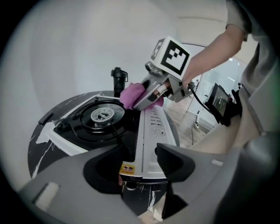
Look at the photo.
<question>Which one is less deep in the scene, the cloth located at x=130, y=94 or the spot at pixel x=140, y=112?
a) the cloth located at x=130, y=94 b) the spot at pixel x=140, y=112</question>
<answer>a)</answer>
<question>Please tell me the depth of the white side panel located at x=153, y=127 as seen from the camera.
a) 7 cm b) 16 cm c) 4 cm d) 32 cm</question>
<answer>b)</answer>
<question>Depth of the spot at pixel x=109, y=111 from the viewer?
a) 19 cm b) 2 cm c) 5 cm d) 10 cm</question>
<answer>a)</answer>
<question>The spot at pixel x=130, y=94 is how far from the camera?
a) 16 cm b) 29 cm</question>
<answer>a)</answer>
